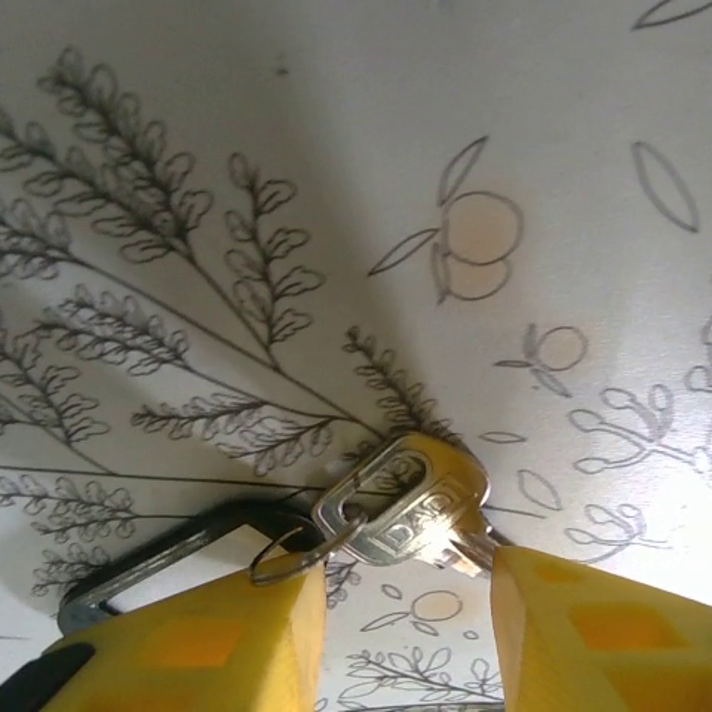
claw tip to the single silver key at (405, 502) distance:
17 millimeters
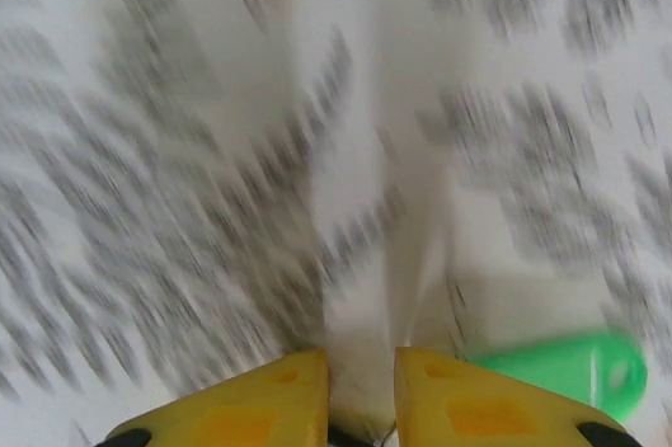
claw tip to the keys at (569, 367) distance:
43 millimeters
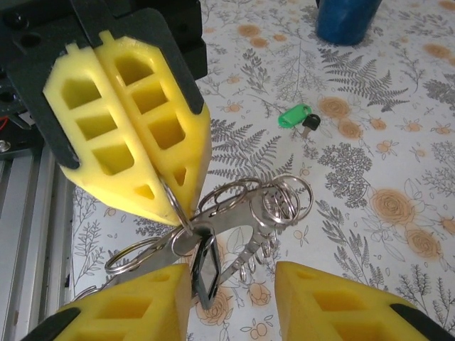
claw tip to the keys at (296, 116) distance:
283 millimeters
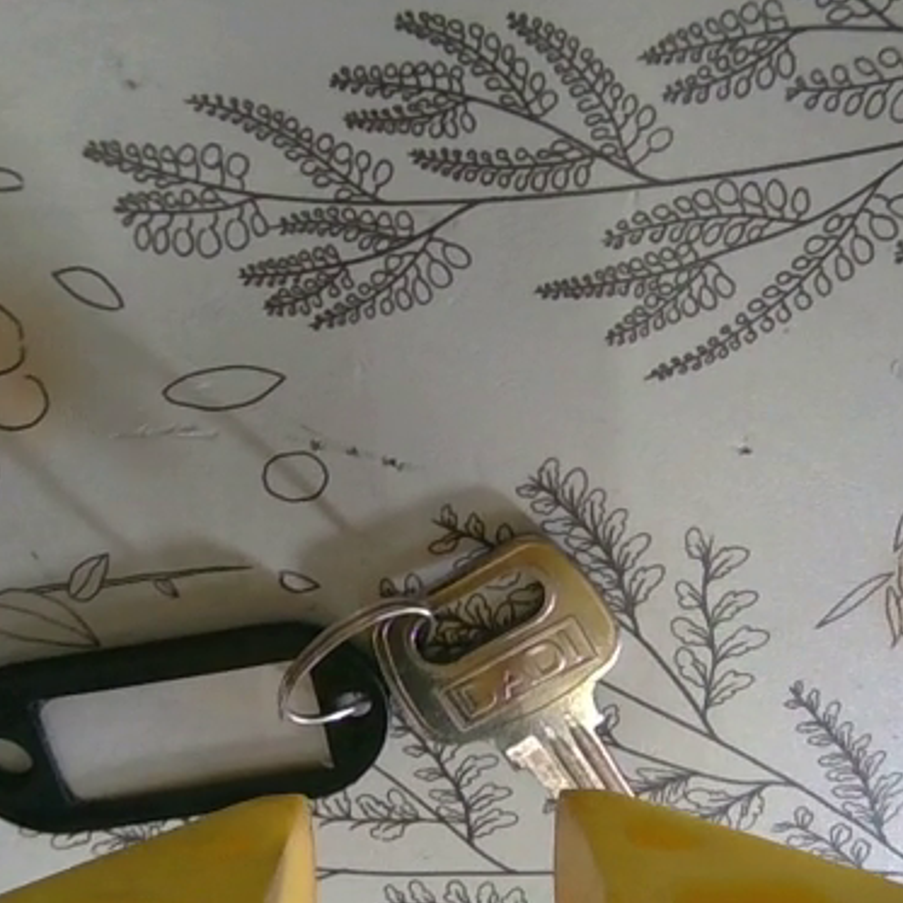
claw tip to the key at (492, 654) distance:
19 millimeters
